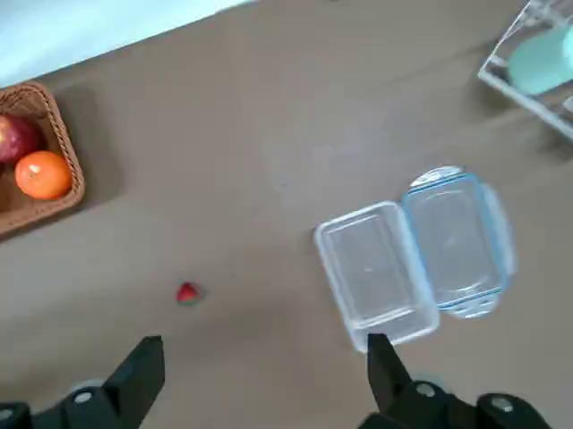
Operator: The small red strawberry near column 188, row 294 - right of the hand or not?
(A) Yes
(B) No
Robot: B
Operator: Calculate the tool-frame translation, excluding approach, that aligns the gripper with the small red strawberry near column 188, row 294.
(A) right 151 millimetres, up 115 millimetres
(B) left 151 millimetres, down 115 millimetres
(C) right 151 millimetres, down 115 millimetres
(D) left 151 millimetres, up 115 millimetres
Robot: B
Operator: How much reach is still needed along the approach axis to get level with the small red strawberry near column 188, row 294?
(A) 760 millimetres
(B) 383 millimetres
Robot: B
